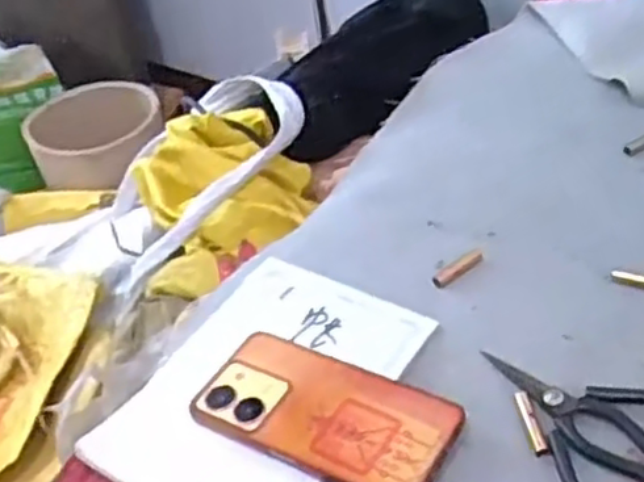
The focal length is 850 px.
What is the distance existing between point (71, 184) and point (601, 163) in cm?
91.5

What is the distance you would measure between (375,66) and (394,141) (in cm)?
27.9

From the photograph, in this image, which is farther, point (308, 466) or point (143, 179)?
point (143, 179)

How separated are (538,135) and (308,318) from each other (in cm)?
26.4

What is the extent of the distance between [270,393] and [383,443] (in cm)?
8.6

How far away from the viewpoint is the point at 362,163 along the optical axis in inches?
28.23

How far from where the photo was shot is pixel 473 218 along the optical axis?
667 millimetres

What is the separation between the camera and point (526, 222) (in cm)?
65.6

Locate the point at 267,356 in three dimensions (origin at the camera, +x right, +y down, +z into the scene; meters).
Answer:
(-0.036, 0.076, 0.570)

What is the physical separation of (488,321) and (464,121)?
21.0 centimetres

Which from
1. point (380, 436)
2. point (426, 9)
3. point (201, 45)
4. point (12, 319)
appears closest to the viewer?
point (380, 436)

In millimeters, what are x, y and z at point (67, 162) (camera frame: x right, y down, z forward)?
(-390, -122, 1354)

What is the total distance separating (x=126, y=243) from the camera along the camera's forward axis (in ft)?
3.55

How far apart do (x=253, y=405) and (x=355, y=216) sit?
19.1cm

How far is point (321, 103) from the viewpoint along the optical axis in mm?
990

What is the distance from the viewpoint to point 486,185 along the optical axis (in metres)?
0.69

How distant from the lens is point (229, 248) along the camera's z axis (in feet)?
2.85

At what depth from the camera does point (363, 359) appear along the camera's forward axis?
1.856ft

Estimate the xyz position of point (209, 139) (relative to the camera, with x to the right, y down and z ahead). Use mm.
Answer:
(-119, -108, 924)

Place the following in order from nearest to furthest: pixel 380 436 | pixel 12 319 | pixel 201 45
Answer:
1. pixel 380 436
2. pixel 12 319
3. pixel 201 45

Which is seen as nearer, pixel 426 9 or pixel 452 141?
pixel 452 141

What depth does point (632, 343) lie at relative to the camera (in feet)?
1.81
